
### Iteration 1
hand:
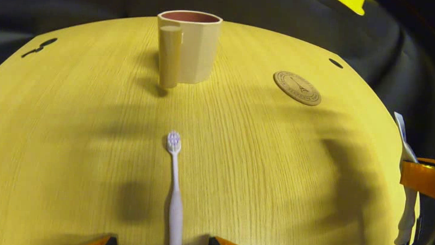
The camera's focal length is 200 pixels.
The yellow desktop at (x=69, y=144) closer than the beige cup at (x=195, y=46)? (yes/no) Yes

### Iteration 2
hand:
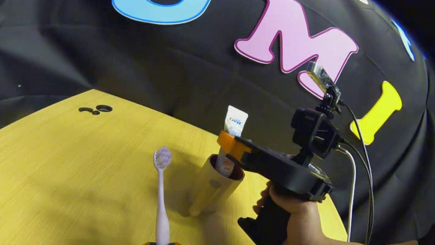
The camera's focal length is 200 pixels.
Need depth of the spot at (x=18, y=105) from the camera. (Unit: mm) About 398 mm

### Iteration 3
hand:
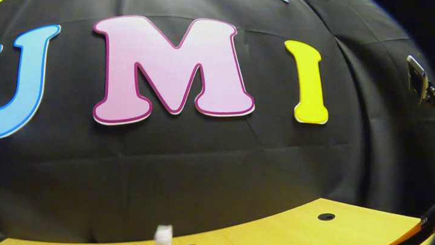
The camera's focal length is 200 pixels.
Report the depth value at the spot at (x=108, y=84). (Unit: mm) About 344 mm

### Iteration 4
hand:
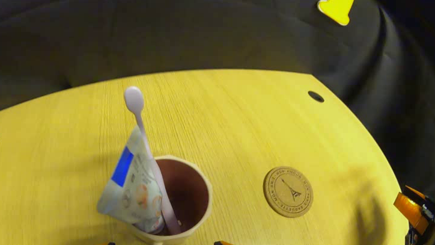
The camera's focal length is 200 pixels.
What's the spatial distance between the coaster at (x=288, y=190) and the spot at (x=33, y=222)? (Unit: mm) About 377 mm
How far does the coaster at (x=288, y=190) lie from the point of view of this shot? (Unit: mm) About 268 mm
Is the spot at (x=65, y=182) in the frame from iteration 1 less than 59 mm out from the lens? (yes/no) No
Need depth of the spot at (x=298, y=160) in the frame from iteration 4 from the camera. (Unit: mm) About 324 mm
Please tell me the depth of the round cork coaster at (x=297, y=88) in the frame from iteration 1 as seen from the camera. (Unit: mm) About 316 mm
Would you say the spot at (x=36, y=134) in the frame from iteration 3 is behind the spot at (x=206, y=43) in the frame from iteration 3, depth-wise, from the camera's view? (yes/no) No
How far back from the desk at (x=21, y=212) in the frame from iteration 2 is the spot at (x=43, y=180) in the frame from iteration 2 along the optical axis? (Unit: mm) About 71 mm
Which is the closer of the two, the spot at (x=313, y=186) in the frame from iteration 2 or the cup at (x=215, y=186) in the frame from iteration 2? The spot at (x=313, y=186) in the frame from iteration 2
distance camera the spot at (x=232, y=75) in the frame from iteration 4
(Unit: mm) About 499 mm
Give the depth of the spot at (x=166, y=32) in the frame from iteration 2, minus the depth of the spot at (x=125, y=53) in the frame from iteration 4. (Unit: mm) 165 mm
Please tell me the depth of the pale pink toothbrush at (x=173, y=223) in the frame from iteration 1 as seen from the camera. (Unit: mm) About 124 mm
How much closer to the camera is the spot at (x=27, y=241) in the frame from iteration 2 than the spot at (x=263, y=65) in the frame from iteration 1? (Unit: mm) 242 mm
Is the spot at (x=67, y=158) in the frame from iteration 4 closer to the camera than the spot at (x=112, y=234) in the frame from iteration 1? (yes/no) No
